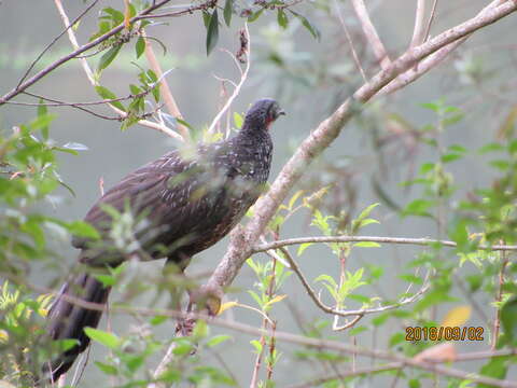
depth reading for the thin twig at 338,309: 2.07 m
